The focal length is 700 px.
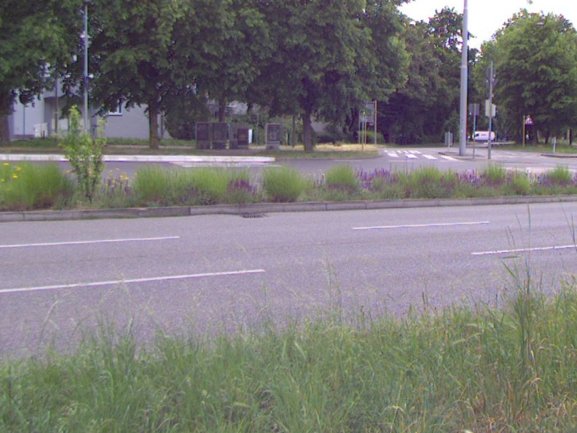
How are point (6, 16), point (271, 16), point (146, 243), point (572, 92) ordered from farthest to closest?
point (572, 92) > point (271, 16) > point (6, 16) > point (146, 243)

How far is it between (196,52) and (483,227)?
2181 centimetres

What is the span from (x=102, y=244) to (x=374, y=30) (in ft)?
87.2

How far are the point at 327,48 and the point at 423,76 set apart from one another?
119ft

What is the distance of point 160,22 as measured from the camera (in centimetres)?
2909

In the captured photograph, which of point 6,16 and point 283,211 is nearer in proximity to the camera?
point 283,211

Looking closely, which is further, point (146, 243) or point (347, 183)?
point (347, 183)

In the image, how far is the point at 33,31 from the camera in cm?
2826

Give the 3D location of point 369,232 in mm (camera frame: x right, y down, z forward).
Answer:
(1258, 228, 10810)

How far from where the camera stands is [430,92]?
247 ft

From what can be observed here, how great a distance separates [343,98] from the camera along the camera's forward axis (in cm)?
3479

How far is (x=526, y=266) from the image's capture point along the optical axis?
26.0 feet

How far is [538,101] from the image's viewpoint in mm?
59132

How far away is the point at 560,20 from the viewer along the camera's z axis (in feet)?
224

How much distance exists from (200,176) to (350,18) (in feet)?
68.4

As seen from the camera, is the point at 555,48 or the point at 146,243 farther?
the point at 555,48

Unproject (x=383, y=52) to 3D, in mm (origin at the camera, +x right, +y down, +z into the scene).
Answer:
(4949, -8197, 35869)

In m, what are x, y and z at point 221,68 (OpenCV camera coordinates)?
(-3.06, -6.57, 32.19)

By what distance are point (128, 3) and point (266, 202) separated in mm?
18591

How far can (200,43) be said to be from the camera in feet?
101

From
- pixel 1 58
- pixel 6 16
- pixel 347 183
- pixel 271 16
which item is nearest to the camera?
pixel 347 183

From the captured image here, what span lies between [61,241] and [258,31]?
23.7 metres

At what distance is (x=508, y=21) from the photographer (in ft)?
234
